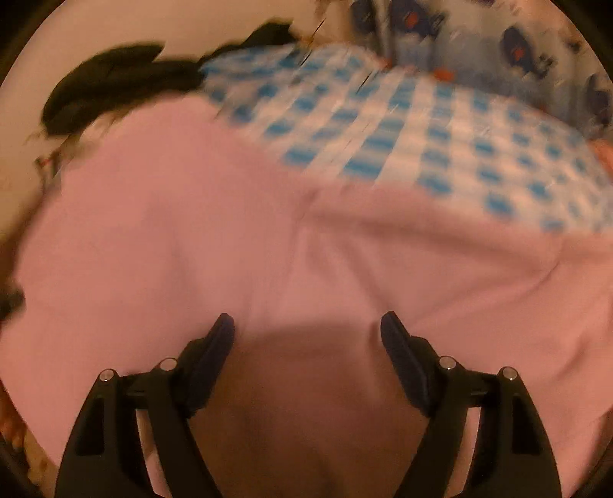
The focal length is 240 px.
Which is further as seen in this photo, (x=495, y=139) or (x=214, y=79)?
(x=214, y=79)

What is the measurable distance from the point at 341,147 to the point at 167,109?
36.6 cm

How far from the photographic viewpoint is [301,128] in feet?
1.52

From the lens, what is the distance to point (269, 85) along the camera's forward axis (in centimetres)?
49.5

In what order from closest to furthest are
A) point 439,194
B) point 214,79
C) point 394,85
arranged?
point 439,194, point 214,79, point 394,85

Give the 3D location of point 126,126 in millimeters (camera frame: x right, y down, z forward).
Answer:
(-329, -234, 278)

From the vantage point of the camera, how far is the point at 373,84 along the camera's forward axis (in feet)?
1.81

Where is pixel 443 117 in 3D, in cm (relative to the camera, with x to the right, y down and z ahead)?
(32.8, -34.1, 43.2)

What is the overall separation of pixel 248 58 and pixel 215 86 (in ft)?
0.45

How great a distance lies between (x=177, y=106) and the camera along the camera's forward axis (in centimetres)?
36.3

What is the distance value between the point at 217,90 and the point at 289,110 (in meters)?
0.20

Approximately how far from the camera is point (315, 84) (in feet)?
1.73

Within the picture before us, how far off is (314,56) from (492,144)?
550mm

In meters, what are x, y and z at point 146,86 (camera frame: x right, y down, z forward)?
(-0.321, -0.338, 0.287)

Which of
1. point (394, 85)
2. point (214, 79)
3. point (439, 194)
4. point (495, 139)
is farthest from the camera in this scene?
point (394, 85)

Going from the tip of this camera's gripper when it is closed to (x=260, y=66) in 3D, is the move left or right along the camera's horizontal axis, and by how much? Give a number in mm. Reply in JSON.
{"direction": "left", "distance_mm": 137}

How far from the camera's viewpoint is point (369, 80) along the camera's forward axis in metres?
0.57

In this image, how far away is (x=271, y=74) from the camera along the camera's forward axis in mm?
502

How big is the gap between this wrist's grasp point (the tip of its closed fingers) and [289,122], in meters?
0.49

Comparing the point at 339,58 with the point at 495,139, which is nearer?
the point at 495,139

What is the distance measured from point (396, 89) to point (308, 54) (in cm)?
28.6

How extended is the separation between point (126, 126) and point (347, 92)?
0.55 metres

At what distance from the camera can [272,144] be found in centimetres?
43.2

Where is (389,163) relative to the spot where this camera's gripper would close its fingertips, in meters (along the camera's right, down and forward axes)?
(0.134, -0.193, 0.230)

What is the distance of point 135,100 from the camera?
28.9cm
